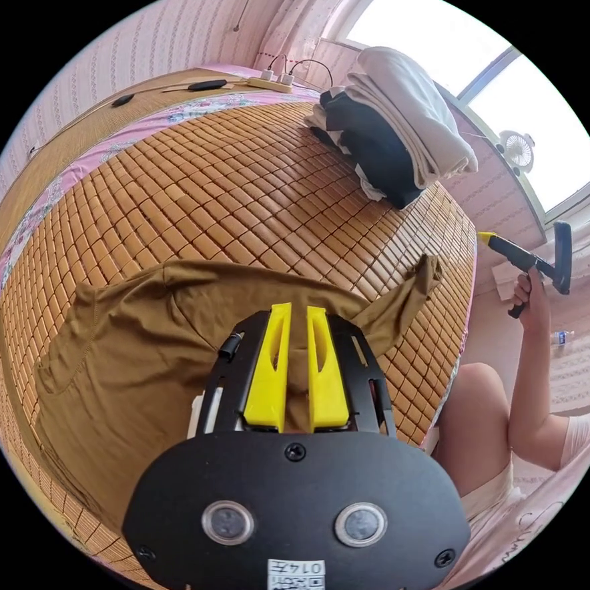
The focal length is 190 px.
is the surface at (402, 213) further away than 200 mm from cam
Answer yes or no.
Yes
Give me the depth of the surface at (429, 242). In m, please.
Maybe 0.41 m.
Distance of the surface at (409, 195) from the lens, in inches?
Somewhere near 12 in.
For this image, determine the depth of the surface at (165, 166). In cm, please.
About 27 cm.
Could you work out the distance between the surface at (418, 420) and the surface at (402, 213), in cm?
Somewhere around 47 cm.
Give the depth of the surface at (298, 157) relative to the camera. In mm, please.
Close to 363 mm.
